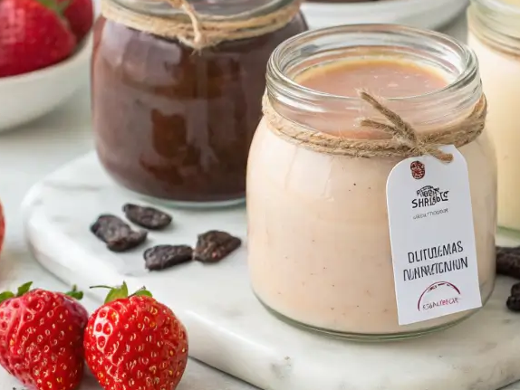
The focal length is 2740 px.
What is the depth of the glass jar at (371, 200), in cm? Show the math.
Opposite edges: (371, 24), (371, 336)
Physical size ≈ 10.0 cm
Apparent size = 336 − 24 = 312 px
Depth = focal length × physical size / apparent size = 2740 × 10.0 / 312 = 87.8 cm
